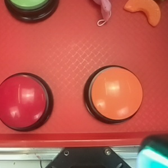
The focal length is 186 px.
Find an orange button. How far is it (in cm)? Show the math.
Location: (115, 93)
Endpoints: (90, 93), (142, 93)
Span in the image = 142 - 90 = 52 px
Physical span ≈ 7.0 cm
Distance from the camera = focal length * physical span / span in the image = 186 * 7.0 / 52 = 25.0 cm
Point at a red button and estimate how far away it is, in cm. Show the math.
Location: (21, 99)
Endpoints: (1, 120), (40, 82)
Span in the image = sqrt((40 - 1)^2 + (120 - 82)^2) = 54 px
Physical span ≈ 7.3 cm
Distance from the camera = focal length * physical span / span in the image = 186 * 7.3 / 54 = 25.1 cm
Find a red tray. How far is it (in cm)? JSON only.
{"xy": [69, 45], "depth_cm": 28.6}
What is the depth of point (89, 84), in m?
0.26
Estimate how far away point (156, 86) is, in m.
0.29
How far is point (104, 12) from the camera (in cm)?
27.6
